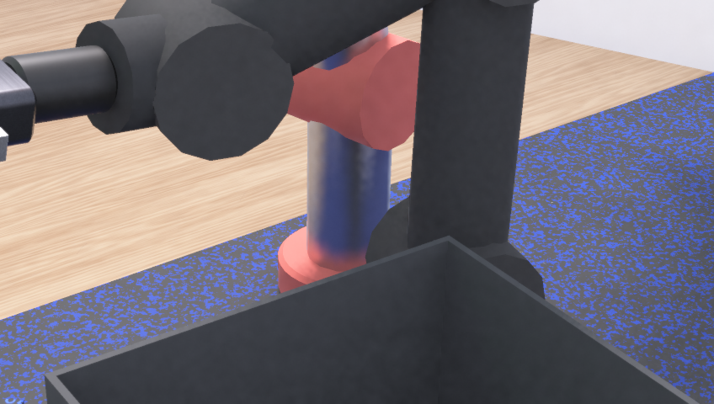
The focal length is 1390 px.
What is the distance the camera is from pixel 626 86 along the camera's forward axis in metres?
3.27

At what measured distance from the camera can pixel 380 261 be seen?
0.81 m

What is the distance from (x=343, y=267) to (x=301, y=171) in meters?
1.71

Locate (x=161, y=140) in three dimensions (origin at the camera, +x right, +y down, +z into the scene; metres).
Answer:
(-0.416, -0.132, 2.961)

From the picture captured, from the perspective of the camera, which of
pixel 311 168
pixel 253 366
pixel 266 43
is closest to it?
pixel 253 366

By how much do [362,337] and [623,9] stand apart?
272.3 cm

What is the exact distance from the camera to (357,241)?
3.735ft

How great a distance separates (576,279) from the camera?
121.7cm

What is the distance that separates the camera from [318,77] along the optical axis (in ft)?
3.51

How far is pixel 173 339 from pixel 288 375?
3.50 inches

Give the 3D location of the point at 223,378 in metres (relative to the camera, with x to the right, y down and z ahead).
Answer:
(-0.074, 0.097, 0.768)

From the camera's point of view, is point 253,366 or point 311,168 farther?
point 311,168

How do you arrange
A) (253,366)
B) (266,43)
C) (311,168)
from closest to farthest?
1. (253,366)
2. (266,43)
3. (311,168)

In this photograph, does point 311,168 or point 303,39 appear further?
point 311,168

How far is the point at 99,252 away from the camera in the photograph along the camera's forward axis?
100.15 inches

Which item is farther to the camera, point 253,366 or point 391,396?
point 391,396

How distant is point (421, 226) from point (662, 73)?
254.9 centimetres

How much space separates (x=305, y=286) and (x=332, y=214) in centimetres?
35.0

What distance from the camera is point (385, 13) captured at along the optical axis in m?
0.83

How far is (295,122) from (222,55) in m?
2.23

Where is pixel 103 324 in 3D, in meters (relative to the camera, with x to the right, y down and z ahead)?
(-0.207, 0.100, 1.137)

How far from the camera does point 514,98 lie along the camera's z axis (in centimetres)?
87.0

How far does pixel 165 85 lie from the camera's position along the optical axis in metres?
0.82
